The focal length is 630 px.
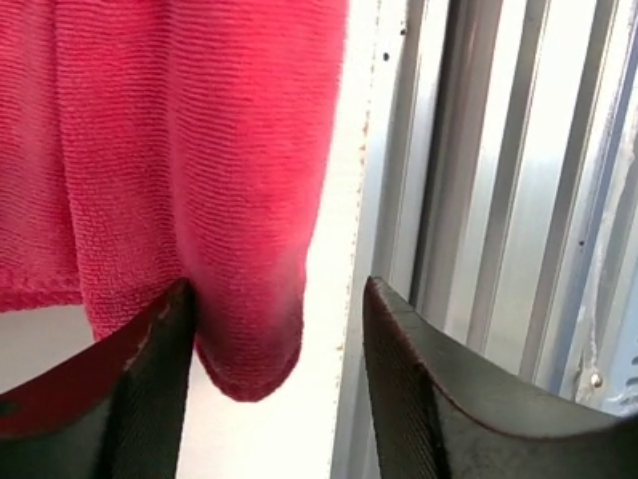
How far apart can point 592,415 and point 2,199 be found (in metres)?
0.13

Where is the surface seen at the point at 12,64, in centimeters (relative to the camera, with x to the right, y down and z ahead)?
(-6.8, -3.9, 13.4)

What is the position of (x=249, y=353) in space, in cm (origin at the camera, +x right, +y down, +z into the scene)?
(-1.6, 2.6, 14.4)

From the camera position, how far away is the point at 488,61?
21.0 centimetres

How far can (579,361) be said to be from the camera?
273 mm

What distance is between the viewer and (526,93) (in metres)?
0.22

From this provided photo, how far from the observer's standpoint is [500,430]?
65 millimetres

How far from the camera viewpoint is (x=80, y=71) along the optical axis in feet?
0.42

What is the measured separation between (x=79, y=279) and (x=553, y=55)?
171mm

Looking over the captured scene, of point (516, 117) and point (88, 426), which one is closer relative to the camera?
point (88, 426)

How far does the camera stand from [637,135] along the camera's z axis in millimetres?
241

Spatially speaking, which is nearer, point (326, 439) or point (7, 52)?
point (7, 52)

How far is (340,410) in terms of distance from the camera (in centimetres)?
23.5

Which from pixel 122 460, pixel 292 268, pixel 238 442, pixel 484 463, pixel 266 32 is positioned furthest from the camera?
pixel 238 442

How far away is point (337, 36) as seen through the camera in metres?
0.13

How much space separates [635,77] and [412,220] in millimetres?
96

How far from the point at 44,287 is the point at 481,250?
0.501 ft

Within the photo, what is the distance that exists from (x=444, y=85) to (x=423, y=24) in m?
0.03

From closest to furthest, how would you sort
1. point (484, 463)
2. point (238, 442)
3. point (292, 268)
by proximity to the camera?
point (484, 463) → point (292, 268) → point (238, 442)

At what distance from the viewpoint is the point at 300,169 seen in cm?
13.1

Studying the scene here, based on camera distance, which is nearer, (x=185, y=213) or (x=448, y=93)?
(x=185, y=213)

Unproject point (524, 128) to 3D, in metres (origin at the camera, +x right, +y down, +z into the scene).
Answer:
(0.072, -0.039, 0.224)

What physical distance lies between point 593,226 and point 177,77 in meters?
0.19
